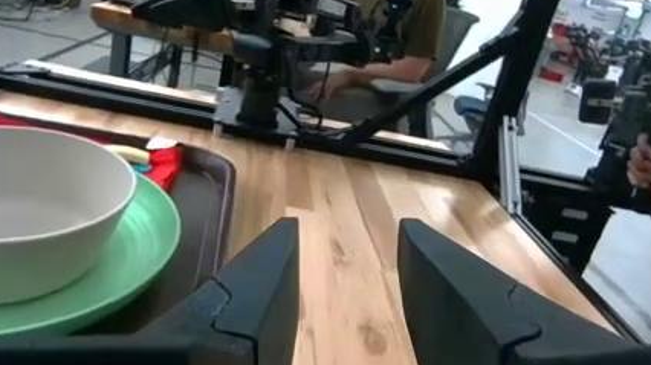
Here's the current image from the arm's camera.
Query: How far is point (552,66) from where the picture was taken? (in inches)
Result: 182 in
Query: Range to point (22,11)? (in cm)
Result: 471 cm
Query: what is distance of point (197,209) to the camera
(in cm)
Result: 49 cm
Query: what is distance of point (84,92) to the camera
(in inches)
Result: 28 in
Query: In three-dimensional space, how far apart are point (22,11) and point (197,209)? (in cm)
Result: 540 cm
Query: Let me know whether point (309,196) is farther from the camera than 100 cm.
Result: no
